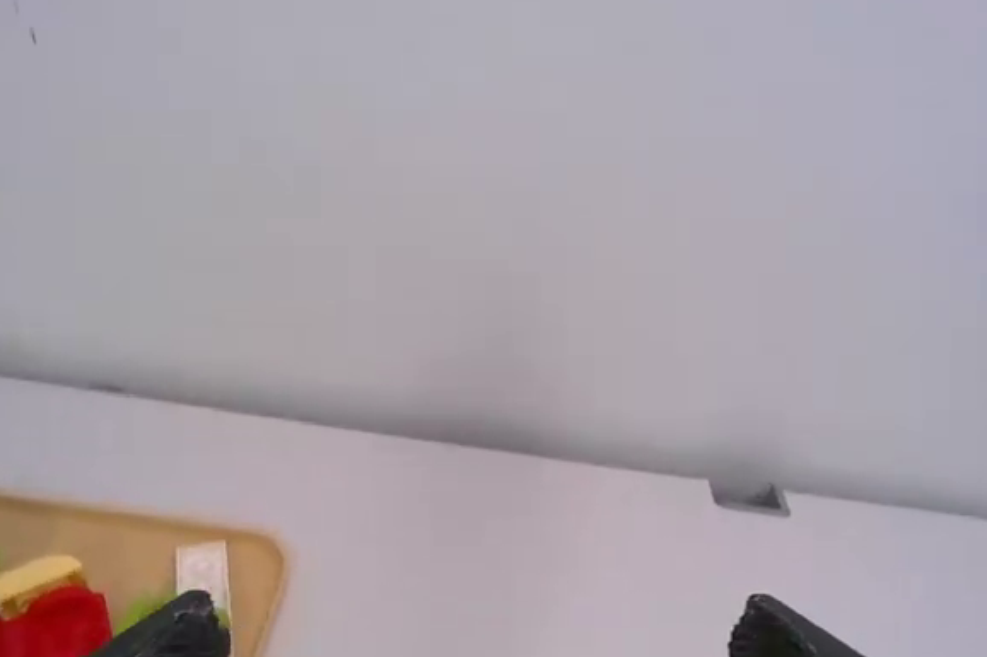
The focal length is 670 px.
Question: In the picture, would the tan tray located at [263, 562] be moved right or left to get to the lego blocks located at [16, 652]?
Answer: left

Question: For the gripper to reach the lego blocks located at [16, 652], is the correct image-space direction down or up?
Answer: down

